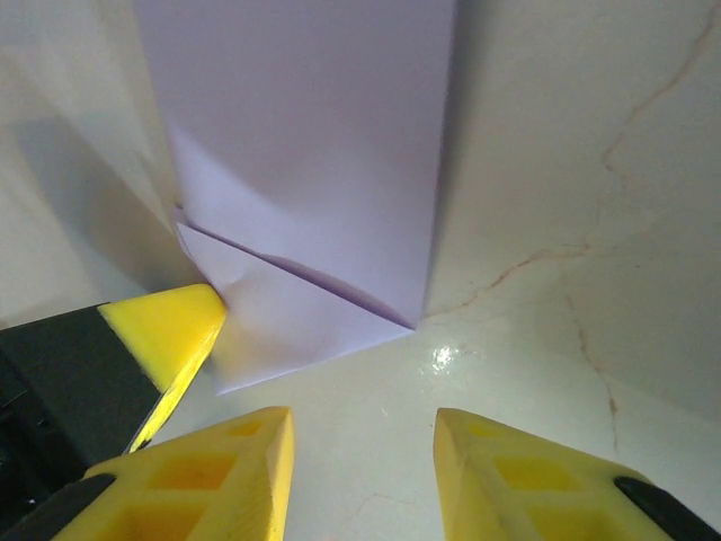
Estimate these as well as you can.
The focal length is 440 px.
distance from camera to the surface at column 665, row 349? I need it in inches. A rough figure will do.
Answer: 3 in
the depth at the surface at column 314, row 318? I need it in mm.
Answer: 142 mm
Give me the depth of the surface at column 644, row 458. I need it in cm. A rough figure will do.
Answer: 9 cm
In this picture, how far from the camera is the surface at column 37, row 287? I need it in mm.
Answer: 365 mm
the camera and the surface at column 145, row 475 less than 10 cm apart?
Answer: yes
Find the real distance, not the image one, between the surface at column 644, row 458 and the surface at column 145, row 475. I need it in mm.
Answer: 95 mm
